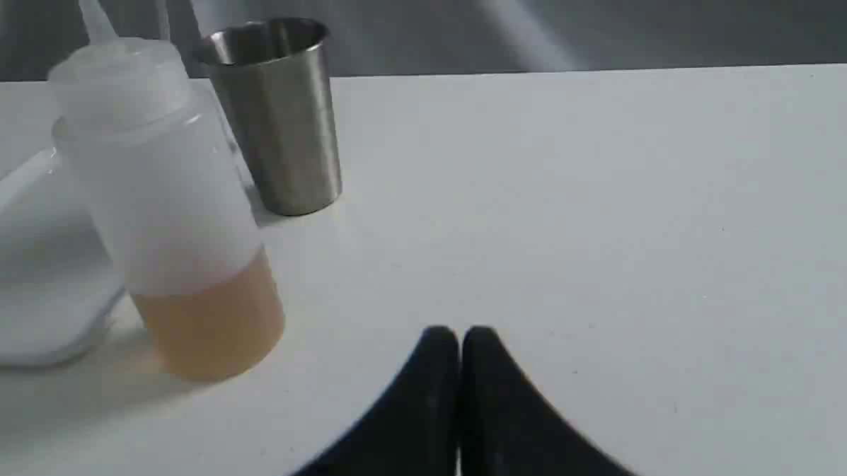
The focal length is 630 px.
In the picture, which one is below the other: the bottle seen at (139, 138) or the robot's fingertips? The robot's fingertips.
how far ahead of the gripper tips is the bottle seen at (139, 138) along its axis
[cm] 16.7 centimeters.
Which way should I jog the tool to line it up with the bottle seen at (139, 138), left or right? Left.
